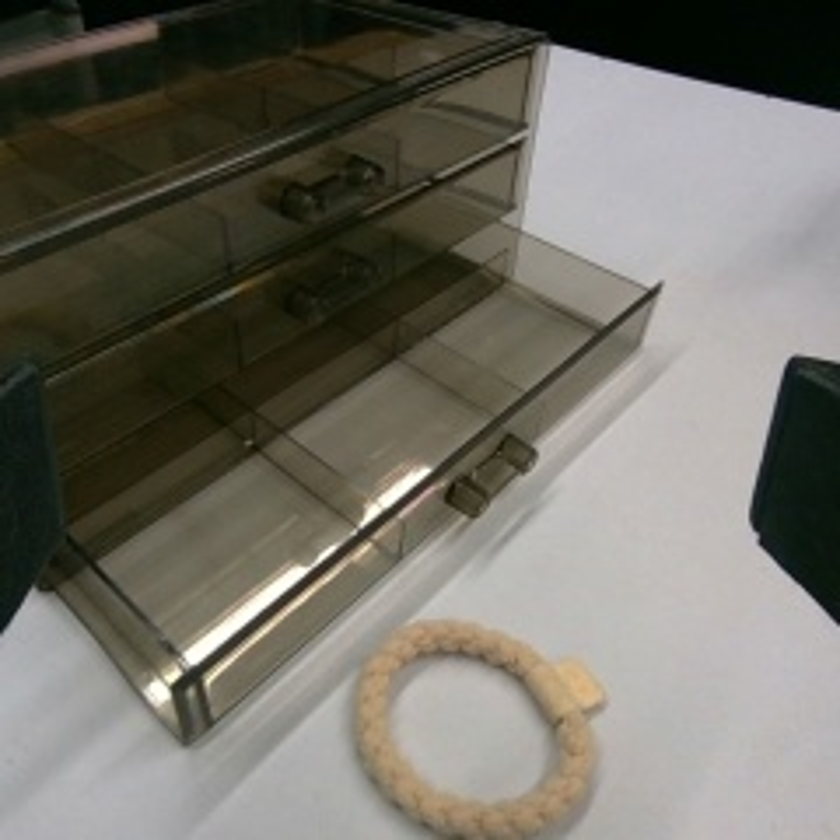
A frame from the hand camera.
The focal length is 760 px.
The segment joining the bottom drawer @ <351, 439> and the drawer handle @ <481, 484> has a length of 6 centimetres.
To grasp the bottom drawer @ <351, 439>, the gripper must open about 9 centimetres.
Looking at the drawer handle @ <481, 484> and the bottom drawer @ <351, 439>, the camera sits closer to the drawer handle.
